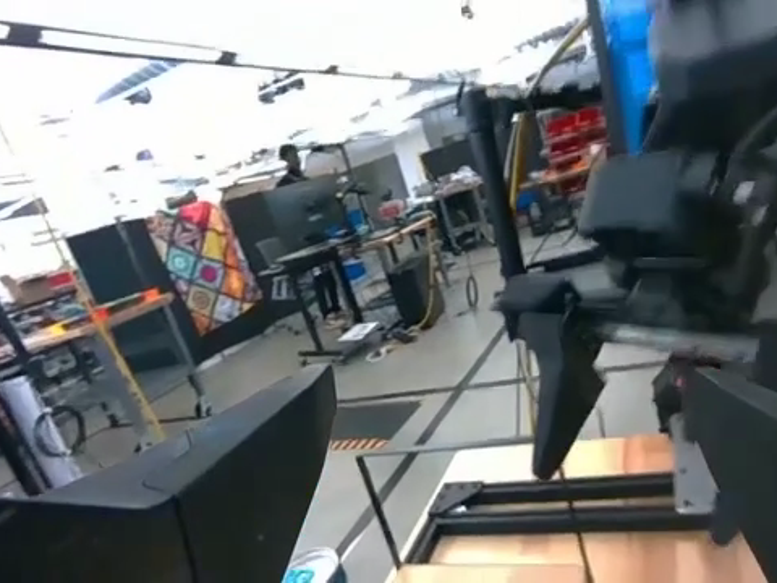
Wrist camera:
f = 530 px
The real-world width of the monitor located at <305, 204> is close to 1.8 ft.
